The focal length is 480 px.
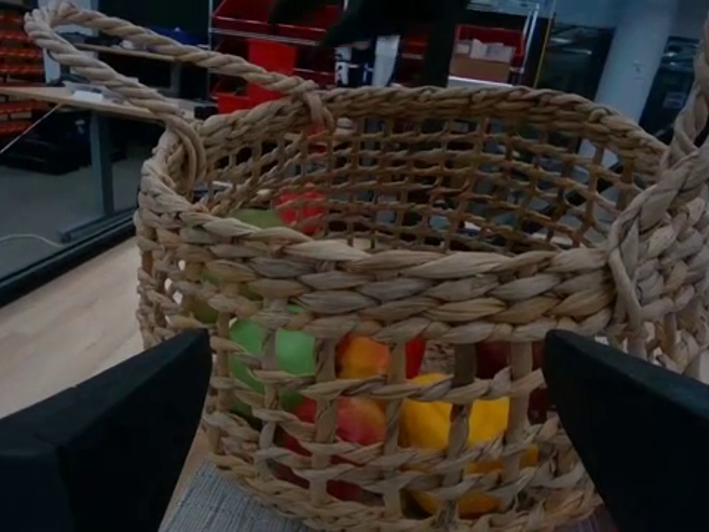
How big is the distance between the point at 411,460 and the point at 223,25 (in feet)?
18.075

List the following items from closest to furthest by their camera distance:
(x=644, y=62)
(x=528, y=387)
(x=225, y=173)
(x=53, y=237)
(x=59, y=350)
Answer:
(x=528, y=387) → (x=225, y=173) → (x=59, y=350) → (x=53, y=237) → (x=644, y=62)

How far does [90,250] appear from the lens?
0.564 meters

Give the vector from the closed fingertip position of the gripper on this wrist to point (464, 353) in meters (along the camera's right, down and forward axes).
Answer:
(0.027, 0.008, 0.041)

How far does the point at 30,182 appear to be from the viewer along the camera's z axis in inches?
153.77

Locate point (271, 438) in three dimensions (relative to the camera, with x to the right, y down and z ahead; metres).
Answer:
(-0.031, 0.063, 0.173)

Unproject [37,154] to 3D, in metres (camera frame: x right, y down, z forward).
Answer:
(-2.858, -1.005, 4.207)

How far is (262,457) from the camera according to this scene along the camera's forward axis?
175mm

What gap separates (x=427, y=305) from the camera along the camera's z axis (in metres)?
0.144

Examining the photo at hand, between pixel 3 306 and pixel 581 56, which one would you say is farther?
pixel 581 56

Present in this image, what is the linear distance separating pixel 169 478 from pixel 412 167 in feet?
1.057

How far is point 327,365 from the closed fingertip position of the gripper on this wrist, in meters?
0.049

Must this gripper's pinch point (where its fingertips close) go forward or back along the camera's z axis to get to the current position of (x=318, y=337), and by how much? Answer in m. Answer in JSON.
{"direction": "forward", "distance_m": 0.041}

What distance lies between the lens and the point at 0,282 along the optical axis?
0.442m

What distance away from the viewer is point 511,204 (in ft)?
1.178

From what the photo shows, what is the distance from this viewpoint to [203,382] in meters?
0.100

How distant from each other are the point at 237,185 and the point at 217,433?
0.183 metres

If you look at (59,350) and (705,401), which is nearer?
(705,401)

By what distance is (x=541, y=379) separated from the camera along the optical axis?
157 mm

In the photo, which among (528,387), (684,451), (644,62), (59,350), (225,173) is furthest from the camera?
(644,62)

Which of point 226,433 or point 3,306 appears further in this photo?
point 3,306

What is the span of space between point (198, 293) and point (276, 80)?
0.199 meters

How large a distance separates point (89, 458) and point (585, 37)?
5740mm

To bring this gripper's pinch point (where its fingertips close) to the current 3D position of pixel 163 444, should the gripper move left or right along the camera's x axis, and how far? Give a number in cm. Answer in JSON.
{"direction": "left", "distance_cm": 4.1}

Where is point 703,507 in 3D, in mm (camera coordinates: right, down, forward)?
(49, 34, 68)

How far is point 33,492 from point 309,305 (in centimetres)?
9.7

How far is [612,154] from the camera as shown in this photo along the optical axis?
1.016 feet
